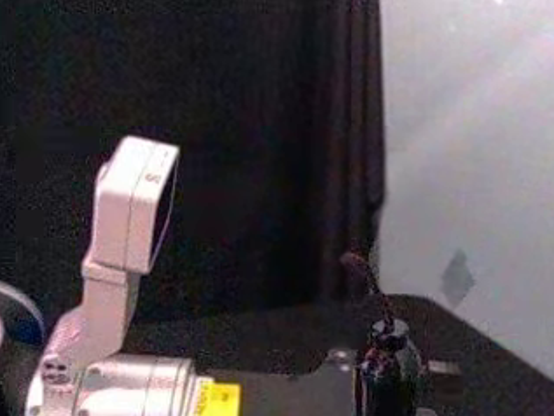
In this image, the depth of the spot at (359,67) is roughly 96 cm.
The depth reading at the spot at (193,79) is 91 cm.
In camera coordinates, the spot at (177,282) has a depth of 96 cm.
